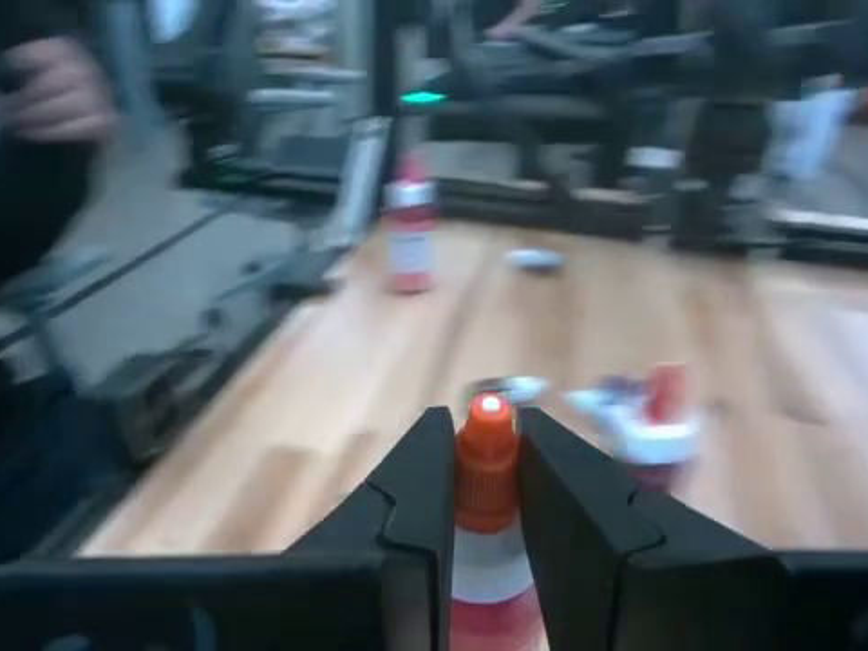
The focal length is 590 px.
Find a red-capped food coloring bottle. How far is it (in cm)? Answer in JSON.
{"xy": [411, 192], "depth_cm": 48.1}
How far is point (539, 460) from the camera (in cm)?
8.5
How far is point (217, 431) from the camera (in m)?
0.361
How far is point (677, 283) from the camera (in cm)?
56.2
